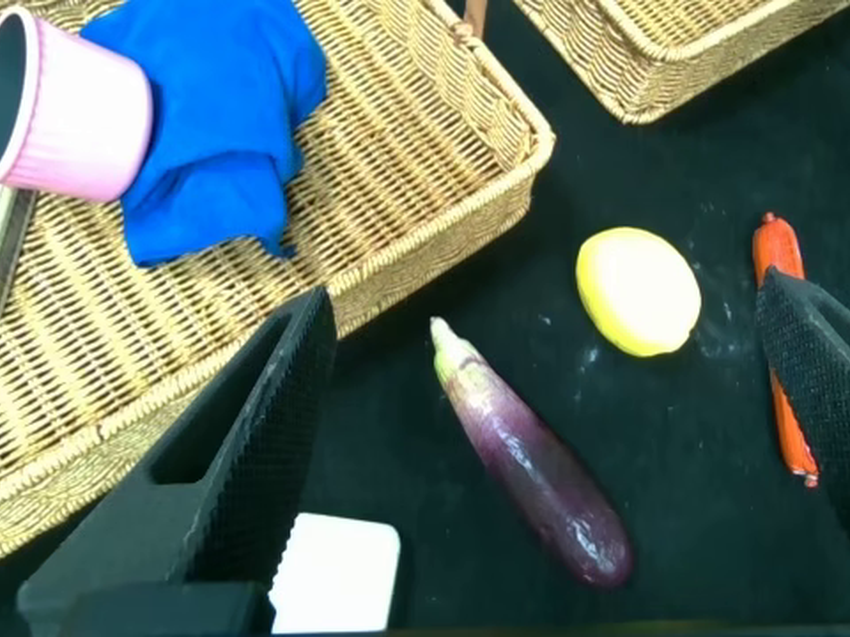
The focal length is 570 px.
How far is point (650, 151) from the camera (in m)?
0.419
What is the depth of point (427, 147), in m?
0.384
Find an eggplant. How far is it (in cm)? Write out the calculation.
Position in the image: (528, 459)
Opposite edges: (432, 340), (624, 581)
Size in pixels = sqrt((624 - 432)^2 + (581 - 340)^2) = 308 px
Physical size ≈ 16.4 cm
Distance from the camera = focal length * physical size / size in pixels = 570 * 16.4 / 308 = 30.4 cm
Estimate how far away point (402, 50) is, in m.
0.402
